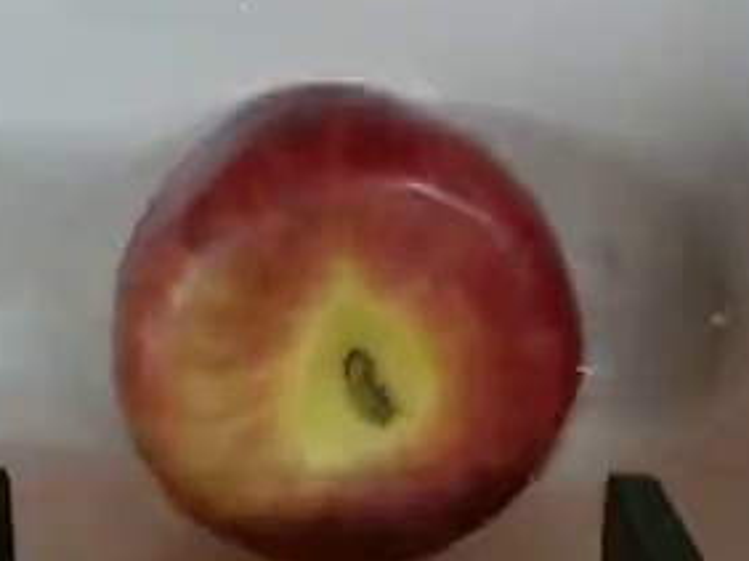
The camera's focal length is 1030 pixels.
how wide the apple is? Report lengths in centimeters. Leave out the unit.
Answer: 6.7
